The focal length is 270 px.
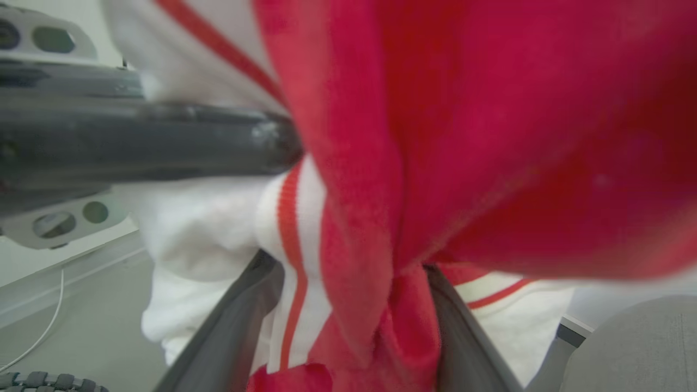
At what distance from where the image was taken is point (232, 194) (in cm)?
7.1

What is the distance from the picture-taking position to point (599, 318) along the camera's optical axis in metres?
0.517

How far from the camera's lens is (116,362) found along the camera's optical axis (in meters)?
0.472

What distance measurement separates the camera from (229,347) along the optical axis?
0.204 ft

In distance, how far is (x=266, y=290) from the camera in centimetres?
7.9

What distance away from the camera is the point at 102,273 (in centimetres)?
68.7

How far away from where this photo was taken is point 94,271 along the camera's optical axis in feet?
2.284

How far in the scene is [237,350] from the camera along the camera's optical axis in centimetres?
6.4

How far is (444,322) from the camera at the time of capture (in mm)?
68

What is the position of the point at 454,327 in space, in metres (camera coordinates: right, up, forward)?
(0.027, -0.028, 0.066)
